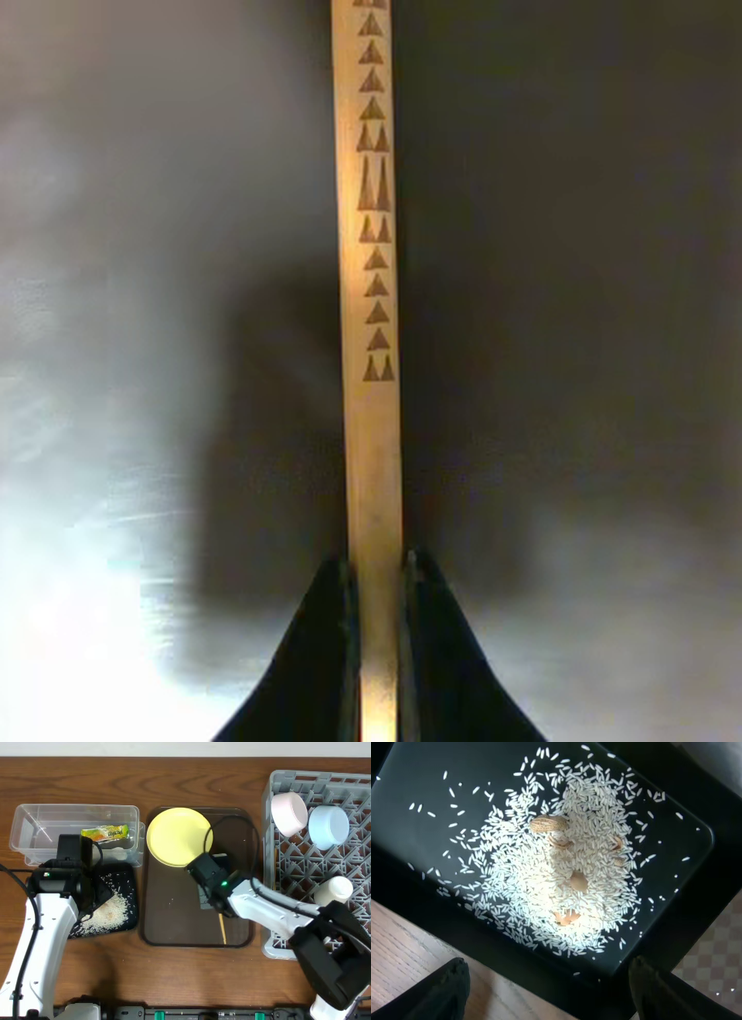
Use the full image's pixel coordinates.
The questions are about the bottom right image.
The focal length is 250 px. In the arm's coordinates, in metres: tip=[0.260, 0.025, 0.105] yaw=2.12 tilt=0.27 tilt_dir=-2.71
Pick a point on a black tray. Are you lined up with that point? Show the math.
Black tray: pixel (731, 827)
Spot straight below the gripper: (541, 896)
Offset right in the picture ~ 0.136 m
Offset up in the picture ~ 0.057 m
Picture right, in the arm's axes = (cos(yaw), sin(yaw)) = (cos(2.12), sin(2.12)) = (-0.522, 0.853)
Picture up, in the arm's axes = (-sin(yaw), cos(yaw)) = (-0.853, -0.522)
Move = offset right * picture right + offset up * picture up = 0.136 * (-0.522, 0.853) + 0.057 * (-0.853, -0.522) = (-0.120, 0.086) m
New position = tip + move = (0.260, 0.025) + (-0.120, 0.086) = (0.140, 0.111) m
Distance to move = sqrt((-0.120)**2 + 0.086**2) = 0.148 m
Lined up (within 0.02 m)? 0.148 >= 0.02, so no
